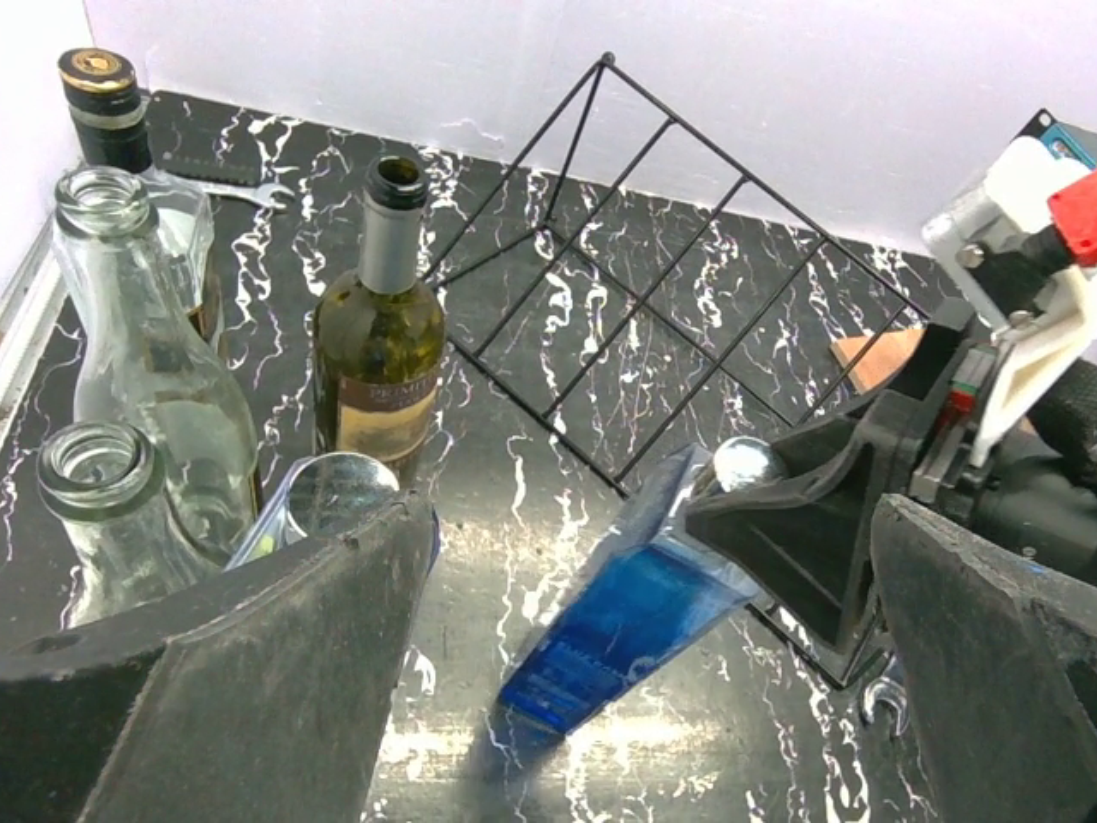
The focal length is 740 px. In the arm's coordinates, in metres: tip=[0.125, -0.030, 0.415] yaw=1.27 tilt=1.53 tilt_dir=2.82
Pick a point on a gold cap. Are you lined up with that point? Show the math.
Gold cap: at (101, 86)
Spot straight below the gripper: (413, 818)
Offset right in the picture ≈ -0.217 m
Offset up in the picture ≈ 0.245 m
Picture right, in the arm's axes = (cos(yaw), sin(yaw)) = (cos(1.27), sin(1.27)) = (0.296, 0.955)
Picture up, in the arm's axes = (-sin(yaw), cos(yaw)) = (-0.955, 0.296)
Move = offset right · picture right + offset up · picture up = -0.217 · (0.296, 0.955) + 0.245 · (-0.955, 0.296) = (-0.298, -0.135) m
Goal = tip + move = (0.125, -0.030) + (-0.298, -0.135) = (-0.173, -0.165) m
Length of the move = √((-0.298)² + (-0.135)²) = 0.327 m
Lined up (within 0.02 m)? 0.327 ≥ 0.02, so no
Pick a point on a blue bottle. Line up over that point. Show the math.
Blue bottle: at (624, 618)
Spot straight below the gripper: (413, 818)
Offset right in the picture ≈ 0.065 m
Offset up in the picture ≈ 0.064 m
Picture right, in the arm's axes = (cos(yaw), sin(yaw)) = (cos(1.27), sin(1.27)) = (0.296, 0.955)
Picture up, in the arm's axes = (-sin(yaw), cos(yaw)) = (-0.955, 0.296)
Move = offset right · picture right + offset up · picture up = 0.065 · (0.296, 0.955) + 0.064 · (-0.955, 0.296) = (-0.042, 0.081) m
Goal = tip + move = (0.125, -0.030) + (-0.042, 0.081) = (0.083, 0.051) m
Length of the move = √((-0.042)² + 0.081²) = 0.091 m
Lined up to begin with (within 0.02 m)? 0.091 ≥ 0.02, so no
